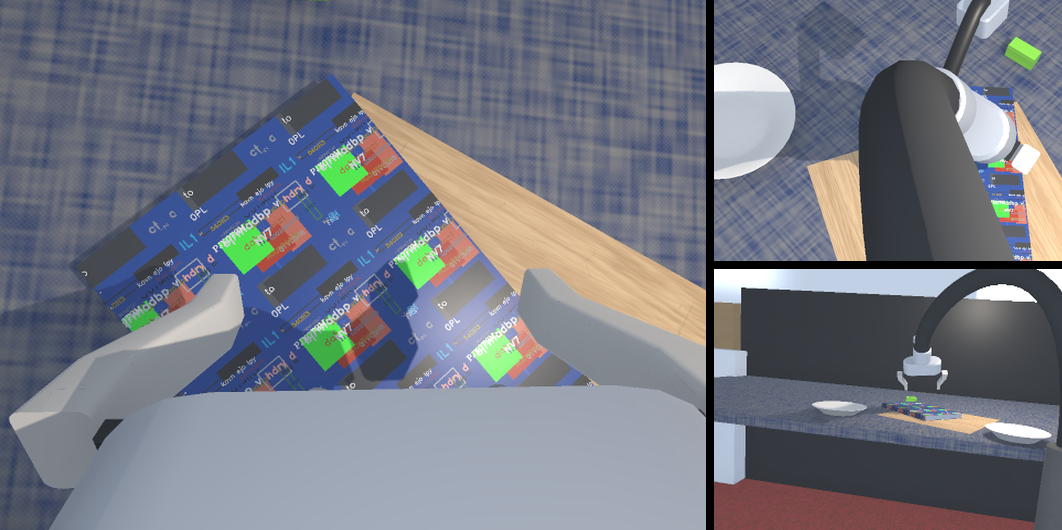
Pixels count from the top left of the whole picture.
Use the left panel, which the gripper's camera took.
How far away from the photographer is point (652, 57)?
10.45 inches

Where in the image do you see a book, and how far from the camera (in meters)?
(326, 266), 0.214 meters

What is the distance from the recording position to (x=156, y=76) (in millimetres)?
231

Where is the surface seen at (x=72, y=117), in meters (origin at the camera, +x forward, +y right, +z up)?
(0.225, -0.150, 0.079)

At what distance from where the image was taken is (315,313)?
0.21 meters

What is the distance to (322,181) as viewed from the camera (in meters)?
0.22

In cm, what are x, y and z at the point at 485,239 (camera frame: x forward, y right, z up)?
(24.3, 7.7, 1.5)

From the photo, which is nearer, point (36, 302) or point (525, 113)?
point (36, 302)

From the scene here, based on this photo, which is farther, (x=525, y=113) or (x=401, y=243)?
(x=525, y=113)

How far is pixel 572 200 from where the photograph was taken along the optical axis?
251mm

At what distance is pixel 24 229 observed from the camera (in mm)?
217

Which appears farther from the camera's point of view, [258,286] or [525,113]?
[525,113]

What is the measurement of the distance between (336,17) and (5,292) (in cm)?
23.3

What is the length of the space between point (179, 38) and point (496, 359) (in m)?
0.25

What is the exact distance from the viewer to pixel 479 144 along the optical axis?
0.25m

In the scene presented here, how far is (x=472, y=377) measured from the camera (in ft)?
0.71

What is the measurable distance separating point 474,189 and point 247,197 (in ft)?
0.42

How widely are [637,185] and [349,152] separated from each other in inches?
7.08
